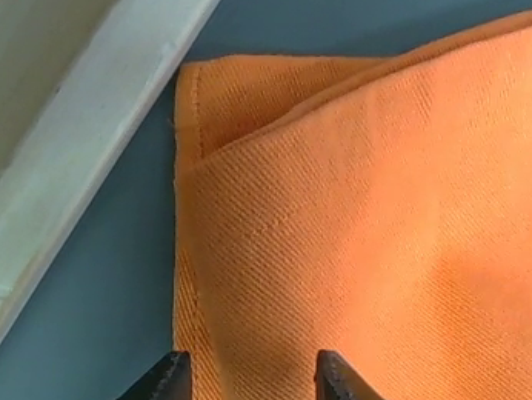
* **hand lateral shift for the orange fabric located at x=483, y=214:** right by 7.5 centimeters
* **the orange fabric observed depth:** 19.3 centimeters
